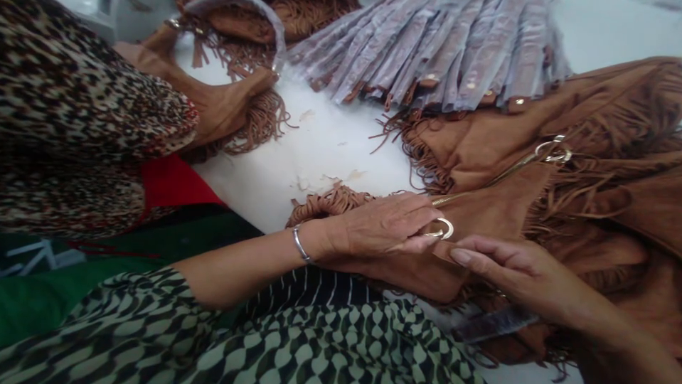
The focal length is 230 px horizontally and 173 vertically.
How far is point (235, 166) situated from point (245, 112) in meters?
0.142

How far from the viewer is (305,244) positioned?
0.246m

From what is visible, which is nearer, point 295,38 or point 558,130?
point 558,130

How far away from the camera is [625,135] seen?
11.08 inches

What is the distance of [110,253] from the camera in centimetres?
126.2

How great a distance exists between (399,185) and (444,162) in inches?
3.57

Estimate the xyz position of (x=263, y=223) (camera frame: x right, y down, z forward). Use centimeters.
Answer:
(-15.0, 8.0, 43.5)

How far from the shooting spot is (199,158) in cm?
45.0

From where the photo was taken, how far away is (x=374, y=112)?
43.6cm

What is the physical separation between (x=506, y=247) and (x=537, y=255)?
0.84 inches

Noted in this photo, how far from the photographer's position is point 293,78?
455 millimetres

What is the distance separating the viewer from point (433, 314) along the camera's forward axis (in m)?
0.388

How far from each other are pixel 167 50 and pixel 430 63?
1.749 feet

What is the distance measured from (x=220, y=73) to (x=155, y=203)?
15.35 inches

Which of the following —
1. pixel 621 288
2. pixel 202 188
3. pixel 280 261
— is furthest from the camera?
pixel 202 188

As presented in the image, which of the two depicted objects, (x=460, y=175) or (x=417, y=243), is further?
(x=460, y=175)

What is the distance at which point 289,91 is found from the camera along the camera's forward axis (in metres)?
0.457

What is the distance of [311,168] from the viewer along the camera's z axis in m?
0.434

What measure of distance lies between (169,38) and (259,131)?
321 mm

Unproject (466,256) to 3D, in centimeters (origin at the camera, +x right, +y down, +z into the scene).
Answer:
(11.9, 8.2, 21.8)

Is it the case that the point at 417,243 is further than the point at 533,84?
No

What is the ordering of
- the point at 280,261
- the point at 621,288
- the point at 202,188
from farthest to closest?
the point at 202,188 > the point at 621,288 > the point at 280,261

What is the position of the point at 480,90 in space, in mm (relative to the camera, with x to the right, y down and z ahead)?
(199, -192, 319)
